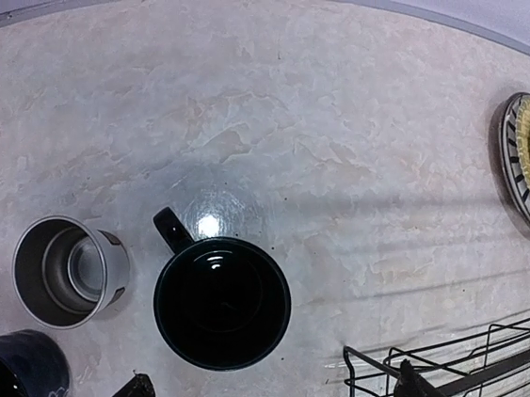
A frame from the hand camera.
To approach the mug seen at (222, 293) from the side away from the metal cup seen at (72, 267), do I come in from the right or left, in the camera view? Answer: right
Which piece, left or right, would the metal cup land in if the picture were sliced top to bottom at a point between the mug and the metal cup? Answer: left
